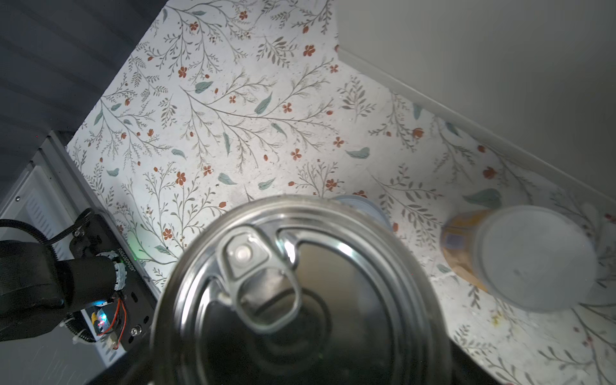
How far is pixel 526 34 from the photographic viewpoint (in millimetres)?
126

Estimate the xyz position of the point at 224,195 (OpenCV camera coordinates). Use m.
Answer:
(-0.100, 0.010, 0.297)

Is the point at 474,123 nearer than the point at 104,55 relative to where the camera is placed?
Yes

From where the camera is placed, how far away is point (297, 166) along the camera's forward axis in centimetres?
27.5

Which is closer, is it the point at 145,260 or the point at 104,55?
the point at 145,260

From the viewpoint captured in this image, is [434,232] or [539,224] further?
[434,232]

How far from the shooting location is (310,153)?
0.273 metres

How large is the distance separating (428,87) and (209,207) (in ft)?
0.956

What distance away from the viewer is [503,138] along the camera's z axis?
20.3 cm

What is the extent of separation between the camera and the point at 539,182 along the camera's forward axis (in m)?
0.208

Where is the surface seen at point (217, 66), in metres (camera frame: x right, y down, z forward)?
(-0.122, -0.174, 0.331)

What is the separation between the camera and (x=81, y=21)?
35.8 centimetres

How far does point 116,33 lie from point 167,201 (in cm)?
33.2

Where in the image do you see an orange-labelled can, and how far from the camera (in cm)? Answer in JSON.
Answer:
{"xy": [467, 253], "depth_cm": 16.4}

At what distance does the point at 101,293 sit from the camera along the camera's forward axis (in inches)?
11.35

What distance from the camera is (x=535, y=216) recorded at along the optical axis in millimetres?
146

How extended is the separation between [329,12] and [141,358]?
365mm

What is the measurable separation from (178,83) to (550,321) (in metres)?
0.517
